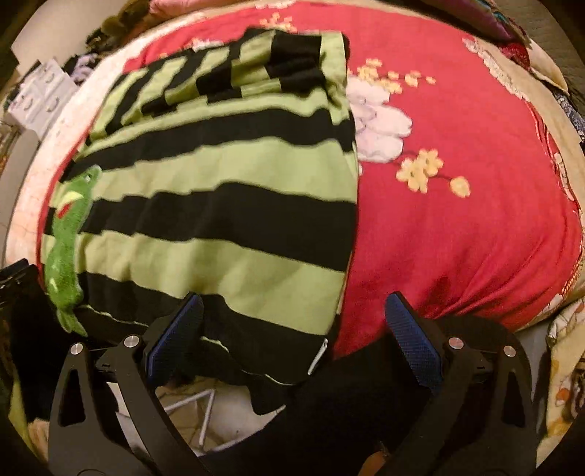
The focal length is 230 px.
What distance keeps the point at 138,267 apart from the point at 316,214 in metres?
0.141

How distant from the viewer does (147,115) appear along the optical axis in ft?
0.717

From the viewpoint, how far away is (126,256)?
5.81 inches

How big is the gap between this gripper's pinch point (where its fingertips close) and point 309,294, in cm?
0.9

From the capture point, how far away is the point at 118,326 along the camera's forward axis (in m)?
0.150

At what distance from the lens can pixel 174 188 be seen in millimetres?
170

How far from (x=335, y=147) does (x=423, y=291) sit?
11.2 centimetres

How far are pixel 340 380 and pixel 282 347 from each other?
42 millimetres

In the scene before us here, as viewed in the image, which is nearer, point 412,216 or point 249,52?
point 412,216

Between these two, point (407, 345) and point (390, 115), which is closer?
point (407, 345)

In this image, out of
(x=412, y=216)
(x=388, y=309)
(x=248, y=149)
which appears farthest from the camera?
(x=248, y=149)

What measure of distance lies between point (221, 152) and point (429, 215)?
16.3 cm

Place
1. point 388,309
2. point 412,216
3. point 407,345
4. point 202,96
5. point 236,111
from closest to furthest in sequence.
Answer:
point 407,345 → point 388,309 → point 412,216 → point 236,111 → point 202,96

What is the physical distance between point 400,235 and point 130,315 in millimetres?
221

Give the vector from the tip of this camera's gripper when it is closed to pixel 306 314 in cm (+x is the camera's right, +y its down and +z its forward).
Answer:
(0.7, 1.3, 0.0)

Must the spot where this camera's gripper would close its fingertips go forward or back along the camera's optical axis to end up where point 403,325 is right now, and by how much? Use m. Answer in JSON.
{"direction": "back", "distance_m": 0.042}

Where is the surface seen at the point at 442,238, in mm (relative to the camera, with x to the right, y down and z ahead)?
(99, 3, 125)

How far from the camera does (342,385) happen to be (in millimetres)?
109

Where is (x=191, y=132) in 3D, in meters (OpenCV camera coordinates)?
(-0.098, -0.098, 0.188)

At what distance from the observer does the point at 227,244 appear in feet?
0.452

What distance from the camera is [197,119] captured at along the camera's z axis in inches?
7.58

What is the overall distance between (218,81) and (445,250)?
273 millimetres

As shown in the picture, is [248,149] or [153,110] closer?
[248,149]

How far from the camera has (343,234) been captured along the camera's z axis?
0.434 ft

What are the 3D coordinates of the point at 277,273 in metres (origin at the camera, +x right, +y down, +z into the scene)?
(-0.009, 0.024, 0.133)

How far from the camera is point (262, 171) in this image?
0.148m

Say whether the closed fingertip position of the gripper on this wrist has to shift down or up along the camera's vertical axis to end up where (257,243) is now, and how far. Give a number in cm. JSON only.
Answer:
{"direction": "up", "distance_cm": 3.0}
